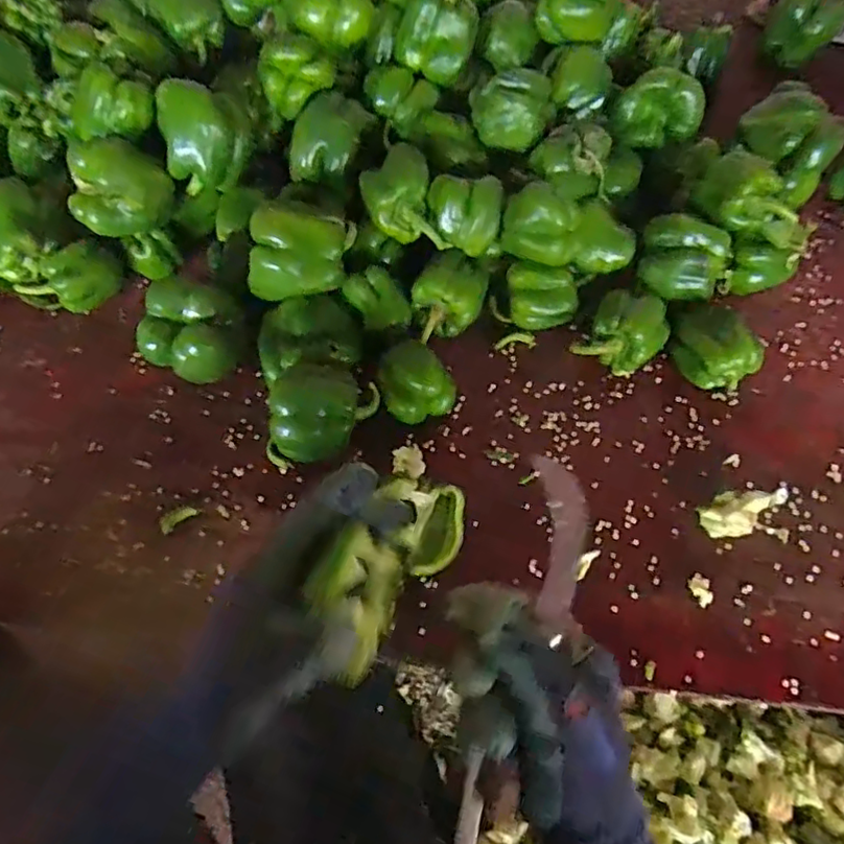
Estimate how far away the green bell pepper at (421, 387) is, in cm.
54.6
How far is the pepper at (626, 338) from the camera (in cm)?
57.3
